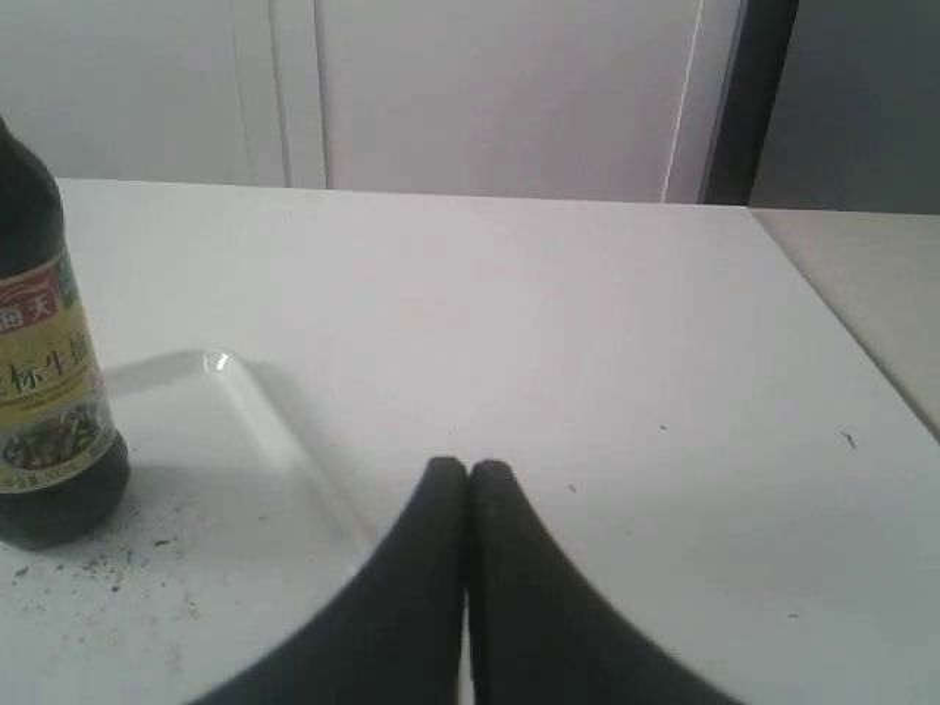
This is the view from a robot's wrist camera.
### right shift needed to reach the dark bottle?
No

### What would it take, sideways and vertically, for the arm to point at the tray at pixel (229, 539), in inches? Just the number. Use signs: + is right and down.
-4.2, 5.4

### Tell me the distance between the camera and the tray. Measure in inches. Just the number.
13.1

### Distance from the jaw tips to the dark bottle along the approach axis, in inches? Just the number.
6.5

